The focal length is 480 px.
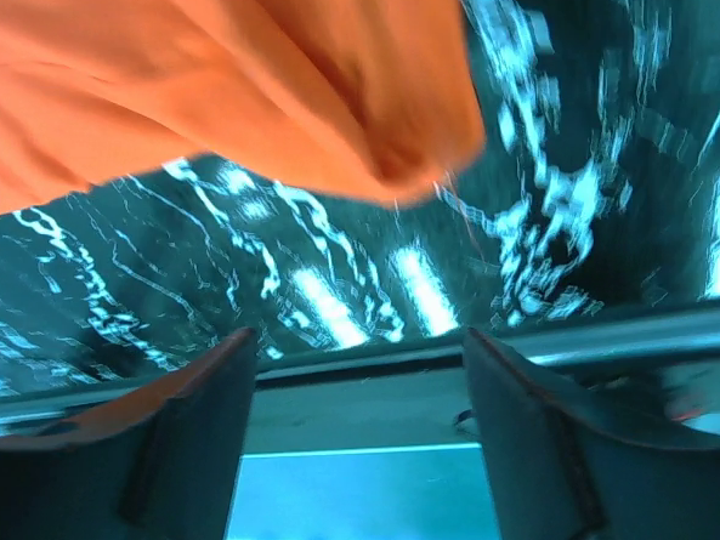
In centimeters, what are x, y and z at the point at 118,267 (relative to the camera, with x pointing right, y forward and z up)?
(-17.1, 33.7, 0.2)

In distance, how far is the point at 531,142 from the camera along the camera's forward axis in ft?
0.727

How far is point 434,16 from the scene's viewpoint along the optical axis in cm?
18.4

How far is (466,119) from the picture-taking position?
20.9 centimetres

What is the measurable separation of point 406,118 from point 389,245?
9.4 centimetres

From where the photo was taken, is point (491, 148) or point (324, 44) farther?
point (491, 148)

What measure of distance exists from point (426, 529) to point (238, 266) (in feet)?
1.717

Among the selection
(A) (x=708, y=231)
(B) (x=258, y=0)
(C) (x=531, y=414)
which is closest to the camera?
(C) (x=531, y=414)

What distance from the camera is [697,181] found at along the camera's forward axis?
222 mm

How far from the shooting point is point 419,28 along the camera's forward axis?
185 millimetres

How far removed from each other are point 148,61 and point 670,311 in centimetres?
30.9

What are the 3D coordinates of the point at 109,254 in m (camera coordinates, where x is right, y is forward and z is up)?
(-0.172, 0.327, 0.011)

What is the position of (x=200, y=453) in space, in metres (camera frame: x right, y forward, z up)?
(-0.033, 0.098, -0.038)

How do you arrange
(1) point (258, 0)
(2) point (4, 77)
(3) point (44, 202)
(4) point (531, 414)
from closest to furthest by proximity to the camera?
(4) point (531, 414)
(1) point (258, 0)
(2) point (4, 77)
(3) point (44, 202)

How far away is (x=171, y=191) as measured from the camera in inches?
10.92

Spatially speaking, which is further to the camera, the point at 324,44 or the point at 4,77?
the point at 4,77

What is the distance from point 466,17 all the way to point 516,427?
16.0 centimetres

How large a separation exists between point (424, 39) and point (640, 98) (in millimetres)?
96

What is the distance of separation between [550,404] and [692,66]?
176 mm

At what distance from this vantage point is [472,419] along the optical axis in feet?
1.333

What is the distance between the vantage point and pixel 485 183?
24.1cm

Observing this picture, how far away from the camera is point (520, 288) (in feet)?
0.955

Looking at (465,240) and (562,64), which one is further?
(465,240)
